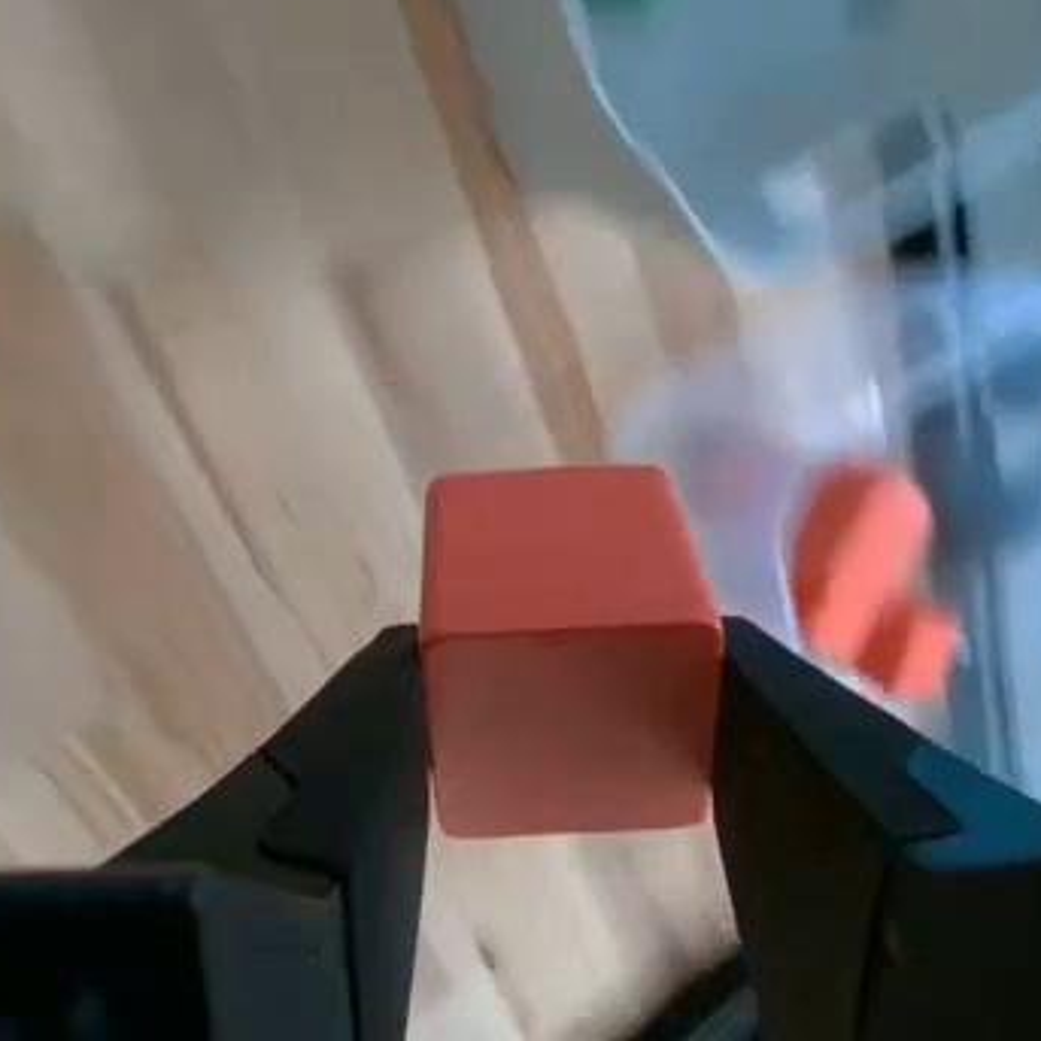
Need the block at column 572, row 629's length.
4.0 cm
The block at column 572, row 629 width?
2.8 cm
How far is the block at column 572, row 629 from me, looking through this camera?
9.3 cm
